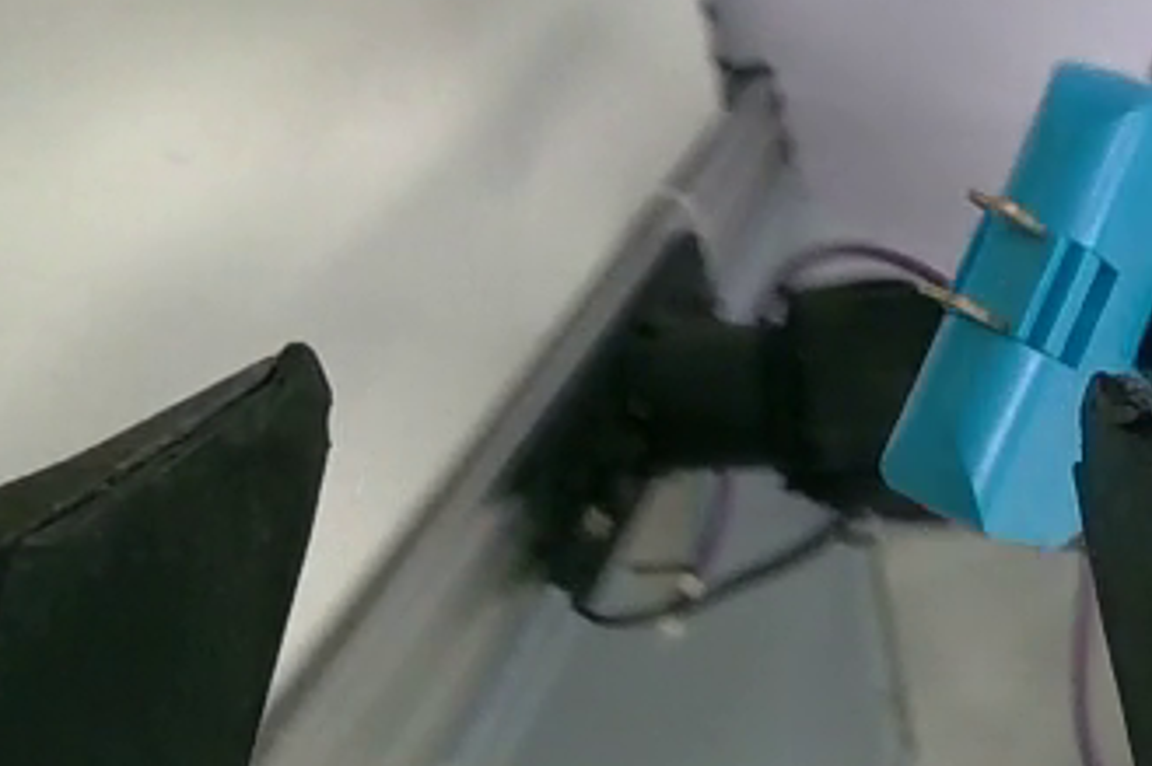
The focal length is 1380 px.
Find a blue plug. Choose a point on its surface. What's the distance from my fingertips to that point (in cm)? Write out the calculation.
Where the fingertips would meet: pixel (700, 395), depth: about 14.9 cm
Blue plug: pixel (1115, 197), depth: about 21.3 cm
Ahead = object depth - fingertip depth = 21.3 - 14.9 = 6.4 cm
Right of the fingertips: about 6.2 cm
Down from the fingertips: about -2.3 cm
Straight-line distance = sqrt(ahead^2 + right^2 + down^2) = sqrt(6.4^2 + 6.2^2 + (-2.3)^2) = 9.2 cm
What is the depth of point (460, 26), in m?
0.47
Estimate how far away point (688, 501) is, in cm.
63.5
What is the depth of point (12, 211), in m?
0.29
